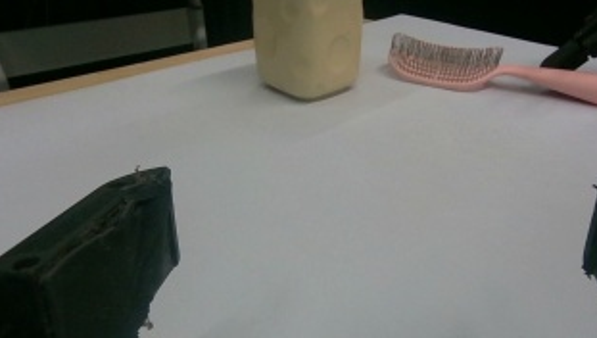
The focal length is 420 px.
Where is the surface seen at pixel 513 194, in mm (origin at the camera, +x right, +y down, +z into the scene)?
(142, 17, 261)

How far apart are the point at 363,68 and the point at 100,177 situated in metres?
0.302

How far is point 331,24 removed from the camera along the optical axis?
0.356 metres

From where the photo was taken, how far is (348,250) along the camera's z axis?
222 mm

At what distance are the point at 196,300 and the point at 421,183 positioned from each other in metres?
0.159

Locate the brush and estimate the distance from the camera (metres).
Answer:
[492,73], 0.414 metres

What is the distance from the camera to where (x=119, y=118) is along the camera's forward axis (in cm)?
36.4

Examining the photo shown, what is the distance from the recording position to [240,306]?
0.193 meters

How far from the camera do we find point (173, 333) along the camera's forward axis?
0.182 metres

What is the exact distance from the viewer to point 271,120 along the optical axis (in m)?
0.358

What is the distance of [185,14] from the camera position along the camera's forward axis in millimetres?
1821

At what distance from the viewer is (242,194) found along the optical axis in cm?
26.7

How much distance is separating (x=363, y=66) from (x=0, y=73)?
149.6 cm

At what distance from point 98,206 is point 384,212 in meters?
0.196

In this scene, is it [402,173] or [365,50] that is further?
[365,50]

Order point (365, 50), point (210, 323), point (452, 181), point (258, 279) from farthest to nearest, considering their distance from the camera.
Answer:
1. point (365, 50)
2. point (452, 181)
3. point (258, 279)
4. point (210, 323)

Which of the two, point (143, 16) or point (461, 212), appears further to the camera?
point (143, 16)

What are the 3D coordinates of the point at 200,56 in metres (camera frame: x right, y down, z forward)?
(-0.128, -0.149, 0.566)
